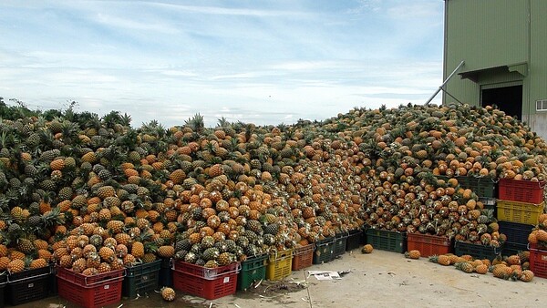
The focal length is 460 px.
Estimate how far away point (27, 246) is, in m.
5.824
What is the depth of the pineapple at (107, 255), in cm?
568.0
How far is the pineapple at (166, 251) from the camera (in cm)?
630.9
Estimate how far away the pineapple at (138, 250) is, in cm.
601.4
